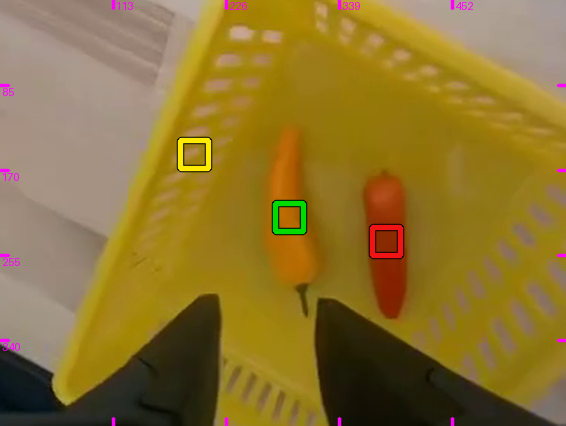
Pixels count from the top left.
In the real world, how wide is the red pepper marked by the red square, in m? about 0.012 m
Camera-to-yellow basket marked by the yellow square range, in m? about 0.141 m
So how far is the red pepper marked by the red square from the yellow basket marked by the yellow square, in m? about 0.068 m
